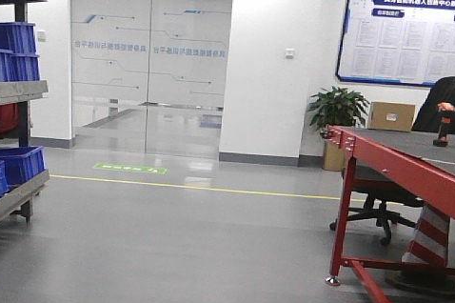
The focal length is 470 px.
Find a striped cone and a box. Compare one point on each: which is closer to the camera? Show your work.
Striped cone: pixel (427, 248), depth ~ 231.0 cm
Box: pixel (387, 116), depth ~ 256.5 cm
Compare the depths: 231.0 < 256.5
Answer: striped cone
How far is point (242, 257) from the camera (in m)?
2.624
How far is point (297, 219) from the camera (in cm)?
339.0
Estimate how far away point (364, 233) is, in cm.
317.4
